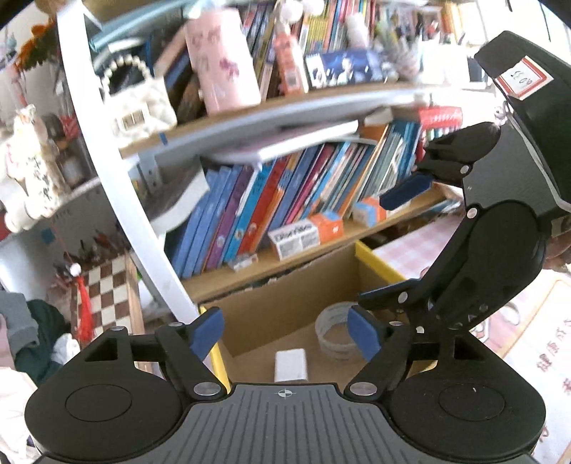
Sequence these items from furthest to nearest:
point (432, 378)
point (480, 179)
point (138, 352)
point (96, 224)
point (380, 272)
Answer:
point (96, 224)
point (380, 272)
point (480, 179)
point (138, 352)
point (432, 378)

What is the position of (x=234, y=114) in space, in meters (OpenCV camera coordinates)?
(-0.077, -0.196, 0.357)

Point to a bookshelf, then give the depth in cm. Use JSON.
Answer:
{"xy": [286, 257], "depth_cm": 51.1}

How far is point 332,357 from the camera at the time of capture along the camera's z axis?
13.41 inches

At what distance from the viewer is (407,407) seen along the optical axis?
50 millimetres

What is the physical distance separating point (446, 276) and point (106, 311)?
46.7 cm

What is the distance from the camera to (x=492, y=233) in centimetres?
10.2

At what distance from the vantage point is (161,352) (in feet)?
0.265

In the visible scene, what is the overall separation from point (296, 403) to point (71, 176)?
51.0cm

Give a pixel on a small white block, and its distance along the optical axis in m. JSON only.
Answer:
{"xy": [290, 363], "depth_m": 0.329}

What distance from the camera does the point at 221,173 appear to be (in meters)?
0.466

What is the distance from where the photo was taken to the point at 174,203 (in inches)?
16.28

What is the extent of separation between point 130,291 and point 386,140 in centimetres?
60.8

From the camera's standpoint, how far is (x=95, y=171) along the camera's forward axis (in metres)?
0.380

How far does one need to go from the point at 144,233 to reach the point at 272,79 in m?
0.344

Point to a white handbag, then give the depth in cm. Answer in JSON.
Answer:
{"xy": [140, 99], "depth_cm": 29.7}

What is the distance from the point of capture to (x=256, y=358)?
1.245 feet

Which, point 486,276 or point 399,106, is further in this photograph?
point 399,106

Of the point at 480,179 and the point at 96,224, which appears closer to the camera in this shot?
the point at 480,179

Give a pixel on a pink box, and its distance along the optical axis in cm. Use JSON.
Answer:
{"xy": [221, 57], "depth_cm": 29.1}

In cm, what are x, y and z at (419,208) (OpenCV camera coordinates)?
(31.5, -8.9, 57.3)

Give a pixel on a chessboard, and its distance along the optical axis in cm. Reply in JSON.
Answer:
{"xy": [107, 292], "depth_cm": 38.6}
